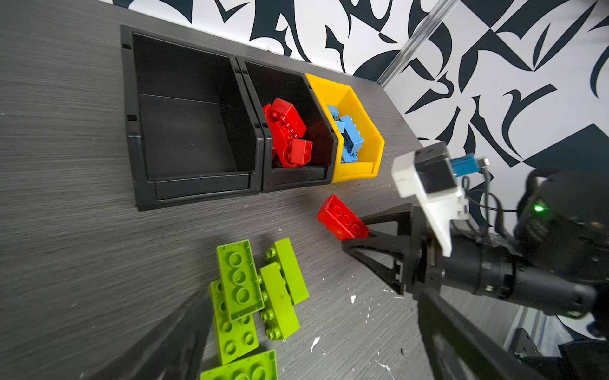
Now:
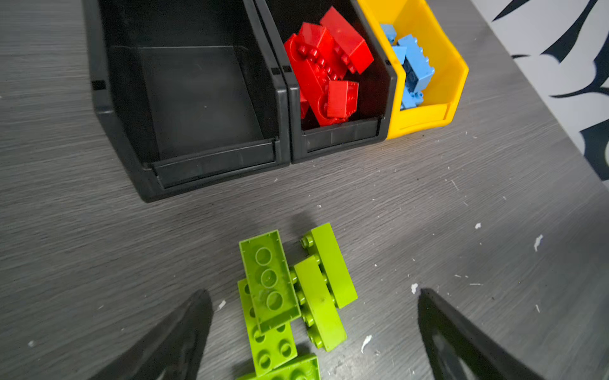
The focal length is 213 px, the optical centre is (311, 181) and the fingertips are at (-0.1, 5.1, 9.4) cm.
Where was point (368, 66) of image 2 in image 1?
[319, 132]
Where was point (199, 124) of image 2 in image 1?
[185, 157]
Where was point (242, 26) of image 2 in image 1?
[231, 91]
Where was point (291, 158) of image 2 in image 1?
[261, 188]
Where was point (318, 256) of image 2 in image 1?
[279, 263]
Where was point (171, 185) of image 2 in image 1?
[163, 198]
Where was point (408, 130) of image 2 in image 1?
[346, 177]
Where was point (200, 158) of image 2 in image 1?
[192, 179]
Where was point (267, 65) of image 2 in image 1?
[251, 121]
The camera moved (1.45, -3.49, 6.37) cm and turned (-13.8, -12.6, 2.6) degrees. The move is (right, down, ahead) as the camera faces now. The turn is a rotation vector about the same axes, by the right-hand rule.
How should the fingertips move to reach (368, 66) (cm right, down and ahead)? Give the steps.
Match in image 1: (319, 132)
Lens distortion: small
With the camera's turn undone = (319, 132) rotated by (13.8, 12.6, -2.6) degrees = (367, 69)
Disparity in y = 69 − 66 = 3 px, too small to triangulate
Depth ≈ 23.7 cm
Right of the camera ≈ 6.3 cm
Down from the camera ≈ -12.0 cm
From the fingertips = (right, down, depth) − fingertips = (6.3, -12.0, 23.7) − (-0.1, 5.1, 9.4) = (6.4, -17.1, 14.3) cm
Would the fingertips close on that exact spot? no
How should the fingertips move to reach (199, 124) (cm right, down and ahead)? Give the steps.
Match in image 1: (185, 157)
Lens distortion: small
With the camera's turn undone = (185, 157) rotated by (13.8, 12.6, -2.6) degrees = (235, 112)
Disparity in x = 235 − 199 = 36 px
Pixels from centre = 235 − 311 = -76 px
Depth = (focal length × move right − pixels from centre × move ahead) / disparity = (213 × 1.45 − (-76) × 6.37) / 36 = (308.85 − (-484.12)) / 36 = 792.97 / 36 = 22.0 cm
Right of the camera ≈ -11.6 cm
Down from the camera ≈ -5.6 cm
From the fingertips = (right, down, depth) − fingertips = (-11.6, -5.6, 22.0) − (-0.1, 5.1, 9.4) = (-11.5, -10.7, 12.6) cm
Would the fingertips close on that exact spot? no
